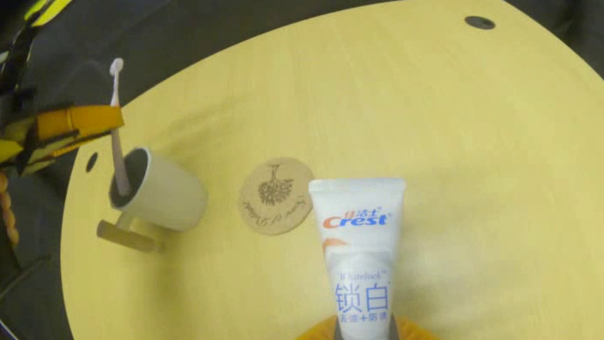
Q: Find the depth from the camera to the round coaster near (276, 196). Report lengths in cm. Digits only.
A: 30.7
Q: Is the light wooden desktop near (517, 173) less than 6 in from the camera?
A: No
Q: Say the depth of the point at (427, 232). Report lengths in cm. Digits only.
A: 23.4
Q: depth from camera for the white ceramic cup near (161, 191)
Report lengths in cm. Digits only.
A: 27.6
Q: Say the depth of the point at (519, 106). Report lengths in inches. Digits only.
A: 10.3
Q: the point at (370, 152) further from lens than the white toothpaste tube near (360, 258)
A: Yes
